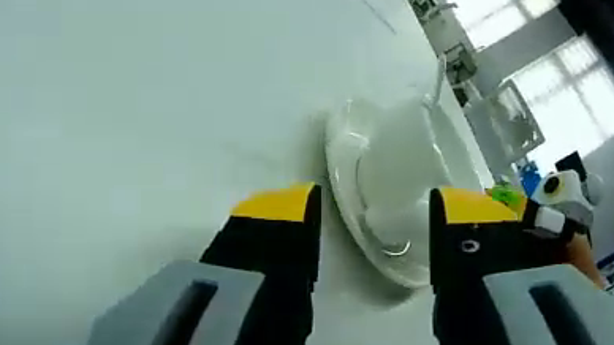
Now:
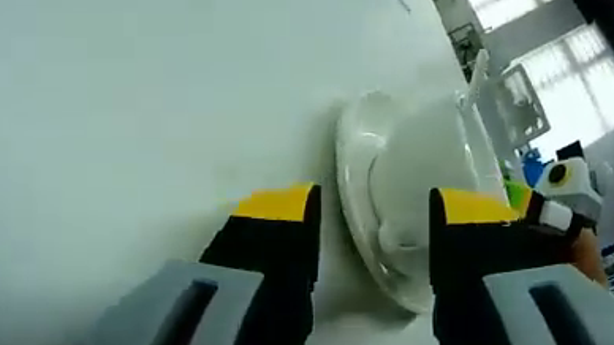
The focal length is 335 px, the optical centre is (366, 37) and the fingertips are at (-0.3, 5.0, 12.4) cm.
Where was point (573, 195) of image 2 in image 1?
[566, 202]
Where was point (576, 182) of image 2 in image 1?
[569, 191]
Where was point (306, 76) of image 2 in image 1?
[297, 88]
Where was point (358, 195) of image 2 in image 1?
[348, 191]
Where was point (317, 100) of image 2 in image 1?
[306, 109]
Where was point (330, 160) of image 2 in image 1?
[321, 161]
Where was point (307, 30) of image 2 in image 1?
[299, 49]
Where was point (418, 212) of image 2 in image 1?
[404, 207]
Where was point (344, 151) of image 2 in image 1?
[331, 151]
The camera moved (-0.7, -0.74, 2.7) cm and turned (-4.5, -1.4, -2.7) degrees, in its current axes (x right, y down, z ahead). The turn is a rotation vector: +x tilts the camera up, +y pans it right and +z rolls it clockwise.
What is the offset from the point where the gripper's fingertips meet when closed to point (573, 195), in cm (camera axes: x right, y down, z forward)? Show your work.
In image 1: (566, 202)
Lens distortion: too large to triangulate
Estimated depth ≈ 24.3 cm
Right of the camera ≈ 19.3 cm
Down from the camera ≈ 14.7 cm
From the fingertips = (right, down, depth) - fingertips = (19.3, 14.7, 24.3) - (-0.3, 5.0, 12.4) = (19.6, 9.7, 11.9) cm
Is that point where the fingertips would close? no
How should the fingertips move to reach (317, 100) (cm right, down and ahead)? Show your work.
In image 1: (306, 109)
Lens distortion: small
Corrected for the turn = (306, 109) rotated by (4.5, 1.4, 2.7) degrees = (313, 79)
Shift in y = 79 - 100 = -21 px
Pixels from centre = 79 - 37 = 42 px
Depth = (focal length * move down - pixels from centre * move ahead) / shift = (335 * (-0.74) - 42 * 2.7) / (-21) = (-247.9 - 113.4) / (-21) = -361.3 / (-21) = 17.2 cm
Right of the camera = (x - centre x) * depth / focal length = (317 - 366) * 17.2 / 335 = -2.5 cm
Down from the camera = (y - centre y) * depth / focal length = (100 - 37) * 17.2 / 335 = 3.2 cm
From the fingertips = (right, down, depth) - fingertips = (-2.5, 3.2, 17.2) - (-0.3, 5.0, 12.4) = (-2.2, -1.8, 4.8) cm
Is that point where the fingertips would close? no
